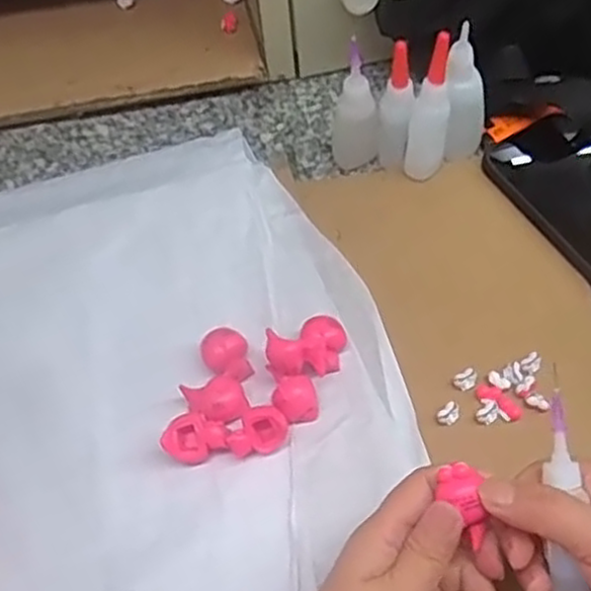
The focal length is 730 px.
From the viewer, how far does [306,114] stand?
55.1 cm

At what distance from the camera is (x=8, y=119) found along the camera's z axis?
1.784 ft

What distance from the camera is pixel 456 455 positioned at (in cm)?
38.8

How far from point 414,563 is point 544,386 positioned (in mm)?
160

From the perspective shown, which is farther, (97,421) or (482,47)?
(482,47)

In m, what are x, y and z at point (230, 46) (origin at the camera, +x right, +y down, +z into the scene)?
(-0.043, -0.175, 0.565)

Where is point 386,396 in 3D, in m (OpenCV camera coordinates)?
(0.052, 0.058, 0.411)

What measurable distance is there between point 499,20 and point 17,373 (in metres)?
0.39

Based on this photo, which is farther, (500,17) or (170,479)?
(500,17)

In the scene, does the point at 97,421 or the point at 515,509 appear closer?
the point at 515,509

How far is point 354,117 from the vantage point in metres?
0.49

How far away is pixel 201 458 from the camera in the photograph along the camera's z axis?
39.3 centimetres

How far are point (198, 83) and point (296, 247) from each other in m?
0.16

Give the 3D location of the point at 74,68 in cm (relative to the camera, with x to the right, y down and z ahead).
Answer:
(-14.8, -15.2, 55.7)

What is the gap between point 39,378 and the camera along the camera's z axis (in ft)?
1.41

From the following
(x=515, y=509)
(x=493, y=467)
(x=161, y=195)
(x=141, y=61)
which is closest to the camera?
(x=515, y=509)

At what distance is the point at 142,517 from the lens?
386mm

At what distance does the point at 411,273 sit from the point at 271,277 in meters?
0.09

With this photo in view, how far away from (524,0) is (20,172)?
360 millimetres

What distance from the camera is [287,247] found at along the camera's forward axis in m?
0.47

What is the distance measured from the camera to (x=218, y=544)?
1.221 ft

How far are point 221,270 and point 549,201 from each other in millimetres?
241

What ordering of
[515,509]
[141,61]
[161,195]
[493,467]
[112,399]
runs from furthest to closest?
[141,61]
[161,195]
[112,399]
[493,467]
[515,509]
